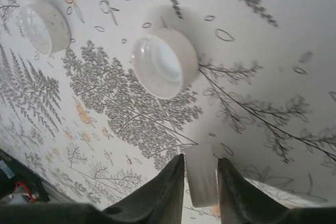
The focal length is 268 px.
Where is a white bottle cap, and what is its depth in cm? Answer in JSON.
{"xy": [203, 177], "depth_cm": 14.0}
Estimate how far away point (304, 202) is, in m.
0.131
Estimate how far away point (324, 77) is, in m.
0.096
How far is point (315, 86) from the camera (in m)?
0.100
